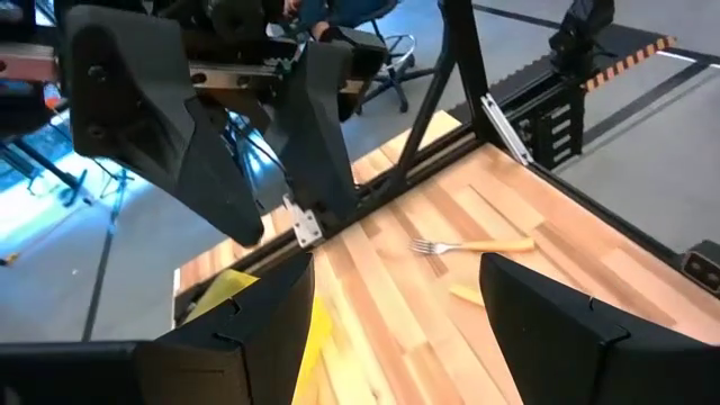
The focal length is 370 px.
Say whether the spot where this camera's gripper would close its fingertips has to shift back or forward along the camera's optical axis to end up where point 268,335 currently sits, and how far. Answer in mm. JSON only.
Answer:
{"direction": "back", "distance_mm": 41}

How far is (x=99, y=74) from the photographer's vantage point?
0.382 ft

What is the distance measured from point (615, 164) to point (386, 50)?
176.9 cm

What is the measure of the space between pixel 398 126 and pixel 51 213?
3770 mm

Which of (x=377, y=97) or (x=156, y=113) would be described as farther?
(x=377, y=97)

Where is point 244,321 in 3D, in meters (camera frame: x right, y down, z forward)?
(-0.021, 0.021, 0.065)

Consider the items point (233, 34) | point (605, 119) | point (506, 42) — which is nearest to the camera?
point (233, 34)

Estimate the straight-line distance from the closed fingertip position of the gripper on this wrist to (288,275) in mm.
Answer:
35

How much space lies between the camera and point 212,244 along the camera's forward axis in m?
2.369

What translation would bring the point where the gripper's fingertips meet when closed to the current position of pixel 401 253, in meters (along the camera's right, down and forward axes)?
(0.057, 0.066, 0.543)

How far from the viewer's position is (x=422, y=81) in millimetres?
2684

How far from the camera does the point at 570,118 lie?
0.795 metres

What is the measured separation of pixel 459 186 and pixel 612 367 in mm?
672

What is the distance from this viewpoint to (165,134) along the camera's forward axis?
126mm

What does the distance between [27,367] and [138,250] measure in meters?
3.111

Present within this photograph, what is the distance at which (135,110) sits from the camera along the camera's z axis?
130 millimetres

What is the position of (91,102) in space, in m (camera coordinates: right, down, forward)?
(-0.092, -0.035, 0.122)

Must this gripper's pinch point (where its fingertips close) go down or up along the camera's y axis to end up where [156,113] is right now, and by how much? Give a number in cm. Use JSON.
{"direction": "up", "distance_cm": 5.1}

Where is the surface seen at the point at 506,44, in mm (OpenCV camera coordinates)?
(1053, -1190, 2666)

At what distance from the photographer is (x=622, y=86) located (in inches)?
74.39

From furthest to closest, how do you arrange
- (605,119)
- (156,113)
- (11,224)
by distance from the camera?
(11,224)
(605,119)
(156,113)

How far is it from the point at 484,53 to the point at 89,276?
3.370 m

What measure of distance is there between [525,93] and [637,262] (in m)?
0.438

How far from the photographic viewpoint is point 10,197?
407.2 centimetres

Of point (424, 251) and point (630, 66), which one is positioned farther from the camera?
point (630, 66)

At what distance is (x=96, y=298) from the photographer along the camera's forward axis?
2.458 m

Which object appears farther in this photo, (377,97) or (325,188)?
(377,97)
